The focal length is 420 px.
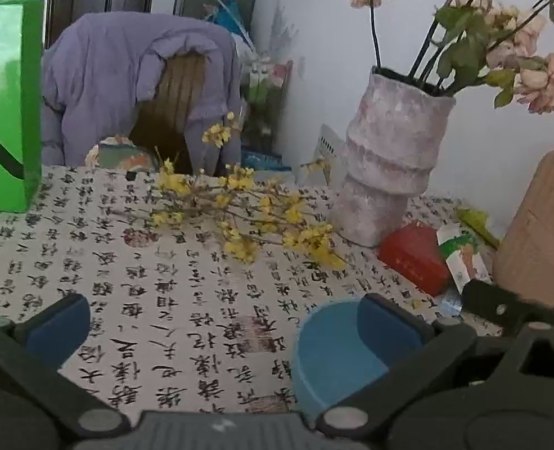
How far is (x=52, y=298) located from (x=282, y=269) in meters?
0.293

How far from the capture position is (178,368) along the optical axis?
15.31 inches

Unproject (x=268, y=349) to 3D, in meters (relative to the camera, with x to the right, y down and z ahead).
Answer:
(-0.007, 0.133, 0.438)

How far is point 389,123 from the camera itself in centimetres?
55.1

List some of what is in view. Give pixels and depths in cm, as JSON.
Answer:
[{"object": "calligraphy-print tablecloth", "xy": [139, 264], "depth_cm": 49.8}, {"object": "blue bowl", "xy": [333, 362], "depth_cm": 41.4}]

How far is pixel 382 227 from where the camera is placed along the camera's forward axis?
25.09 inches

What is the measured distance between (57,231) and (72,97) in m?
0.727

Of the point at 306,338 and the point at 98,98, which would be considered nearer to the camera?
the point at 306,338

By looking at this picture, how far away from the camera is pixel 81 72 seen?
1.040 m

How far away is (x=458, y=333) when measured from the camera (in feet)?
0.304

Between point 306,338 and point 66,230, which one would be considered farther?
point 66,230

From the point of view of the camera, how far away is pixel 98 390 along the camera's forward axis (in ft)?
1.113

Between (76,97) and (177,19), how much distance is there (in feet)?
1.238

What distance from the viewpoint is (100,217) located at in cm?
55.6

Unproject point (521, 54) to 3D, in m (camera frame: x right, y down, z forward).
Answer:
(0.345, -0.223, 0.474)

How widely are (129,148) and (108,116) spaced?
0.612ft

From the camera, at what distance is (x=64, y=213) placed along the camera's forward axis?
541 millimetres

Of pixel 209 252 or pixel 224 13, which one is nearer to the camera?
pixel 209 252
